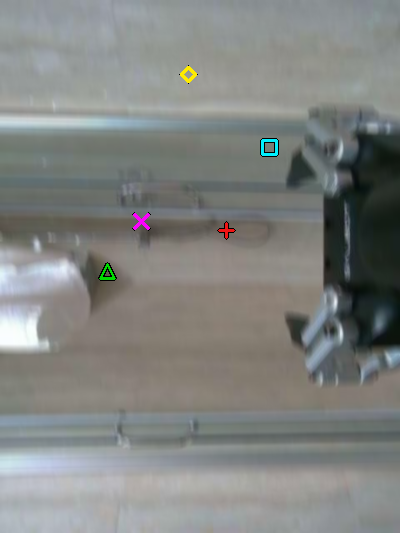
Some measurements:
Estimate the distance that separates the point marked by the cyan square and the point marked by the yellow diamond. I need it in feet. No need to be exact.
about 1 ft
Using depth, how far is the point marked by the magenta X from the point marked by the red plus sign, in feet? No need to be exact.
about 1 ft
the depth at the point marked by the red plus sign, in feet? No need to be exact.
about 4 ft
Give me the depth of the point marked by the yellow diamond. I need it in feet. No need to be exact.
about 3 ft
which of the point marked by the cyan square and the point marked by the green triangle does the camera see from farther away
the point marked by the green triangle
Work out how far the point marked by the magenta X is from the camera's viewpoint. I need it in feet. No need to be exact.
about 4 ft
